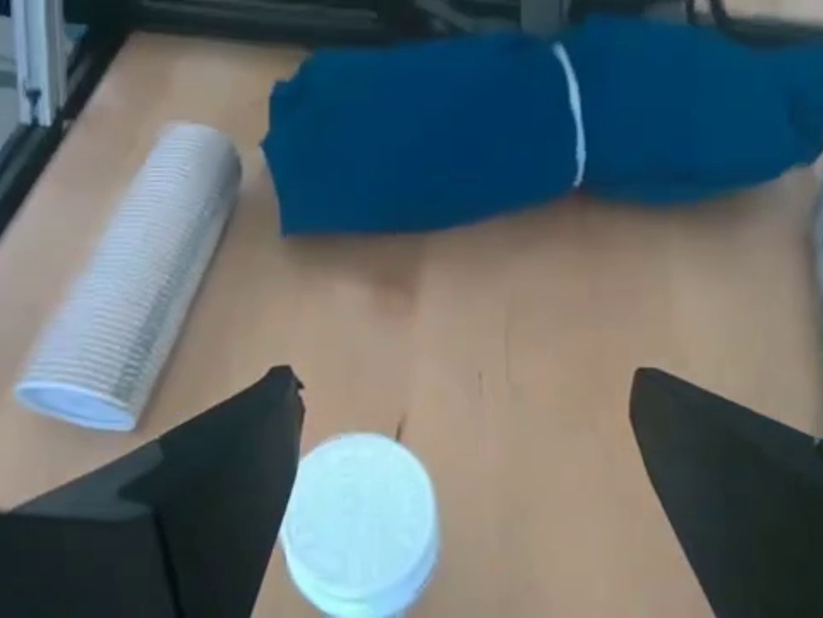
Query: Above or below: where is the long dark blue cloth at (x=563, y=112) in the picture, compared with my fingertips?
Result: above
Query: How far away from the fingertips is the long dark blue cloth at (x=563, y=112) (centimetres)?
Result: 23.6
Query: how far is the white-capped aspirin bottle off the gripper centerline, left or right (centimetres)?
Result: 2.7 to the left
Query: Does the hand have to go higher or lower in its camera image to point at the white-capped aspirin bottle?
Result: down
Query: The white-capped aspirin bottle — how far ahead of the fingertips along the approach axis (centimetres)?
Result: 2.5
